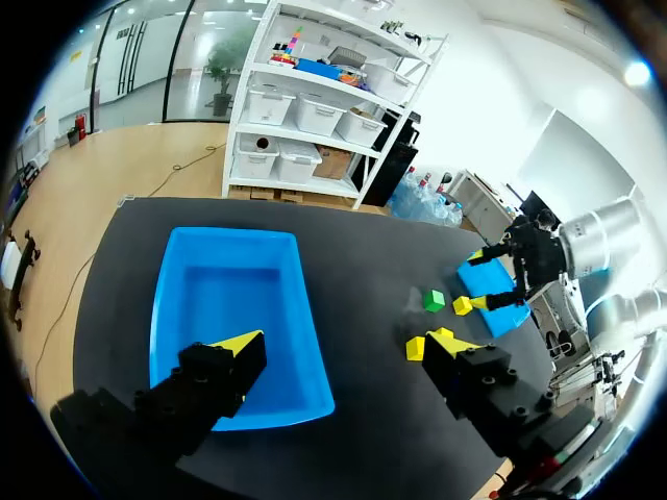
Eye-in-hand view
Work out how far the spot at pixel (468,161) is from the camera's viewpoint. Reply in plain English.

The depth of the spot at pixel (468,161) is 2410 mm.

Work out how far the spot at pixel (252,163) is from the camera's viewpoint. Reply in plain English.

The depth of the spot at pixel (252,163) is 1289 mm.

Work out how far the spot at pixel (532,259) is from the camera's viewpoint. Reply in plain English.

The depth of the spot at pixel (532,259) is 237 mm.

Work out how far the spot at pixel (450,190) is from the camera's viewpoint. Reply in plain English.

The depth of the spot at pixel (450,190) is 2692 mm.

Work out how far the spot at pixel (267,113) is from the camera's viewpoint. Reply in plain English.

The depth of the spot at pixel (267,113) is 1082 mm.

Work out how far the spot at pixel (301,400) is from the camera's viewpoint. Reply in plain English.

The depth of the spot at pixel (301,400) is 215 mm.

